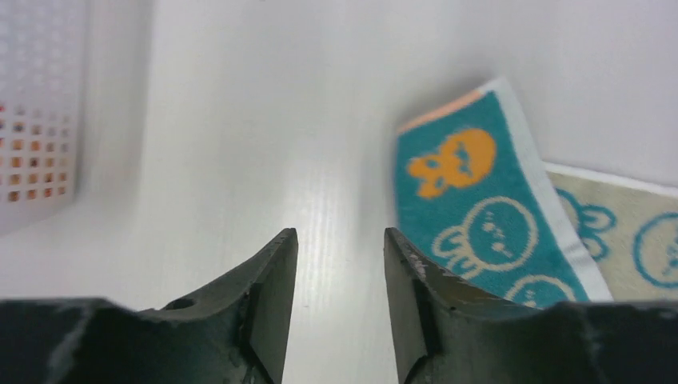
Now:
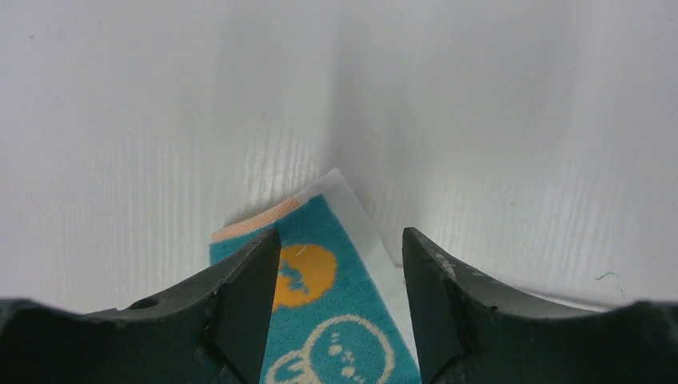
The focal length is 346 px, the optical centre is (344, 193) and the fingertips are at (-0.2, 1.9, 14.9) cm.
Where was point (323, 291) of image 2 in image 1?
[482, 175]
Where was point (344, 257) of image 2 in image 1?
[502, 145]
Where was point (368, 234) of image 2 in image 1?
[522, 128]
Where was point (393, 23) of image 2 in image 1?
out of view
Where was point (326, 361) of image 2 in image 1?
[480, 236]
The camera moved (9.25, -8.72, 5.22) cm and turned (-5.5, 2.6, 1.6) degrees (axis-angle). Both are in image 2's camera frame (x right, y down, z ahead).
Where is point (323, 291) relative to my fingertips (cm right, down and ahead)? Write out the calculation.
Match in image 1: (482, 175)
Lens distortion: small
With the camera's turn undone = (482, 175) rotated by (5.5, -2.6, -1.6) degrees = (464, 138)
Disparity in y = 138 - 291 = -153 px
Pixels from centre = 138 - 193 = -55 px
Depth = (focal length * move down - pixels from centre * move ahead) / disparity = (346 * (-8.72) - (-55) * 5.22) / (-153) = (-3017.12 - (-287.1)) / (-153) = -2730.02 / (-153) = 17.8 cm
Right of the camera = (x - centre x) * depth / focal length = (323 - 344) * 17.8 / 346 = -1.1 cm
Down from the camera = (y - centre y) * depth / focal length = (291 - 193) * 17.8 / 346 = 5.0 cm
From the fingertips = (right, down, depth) - fingertips = (-1.1, 5.0, 17.8) - (-0.2, 1.9, 14.9) = (-0.9, 3.1, 2.9) cm
Between the fingers? no
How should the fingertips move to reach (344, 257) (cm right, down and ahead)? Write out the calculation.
Match in image 1: (502, 145)
Lens distortion: small
With the camera's turn undone = (502, 145) rotated by (5.5, -2.6, -1.6) degrees = (484, 108)
Disparity in y = 108 - 257 = -149 px
Pixels from centre = 108 - 193 = -85 px
Depth = (focal length * move down - pixels from centre * move ahead) / disparity = (346 * (-8.72) - (-85) * 5.22) / (-149) = (-3017.12 - (-443.7)) / (-149) = -2573.42 / (-149) = 17.3 cm
Right of the camera = (x - centre x) * depth / focal length = (344 - 344) * 17.3 / 346 = 0.0 cm
Down from the camera = (y - centre y) * depth / focal length = (257 - 193) * 17.3 / 346 = 3.2 cm
From the fingertips = (right, down, depth) - fingertips = (0.0, 3.2, 17.3) - (-0.2, 1.9, 14.9) = (0.2, 1.3, 2.4) cm
Between the fingers? no
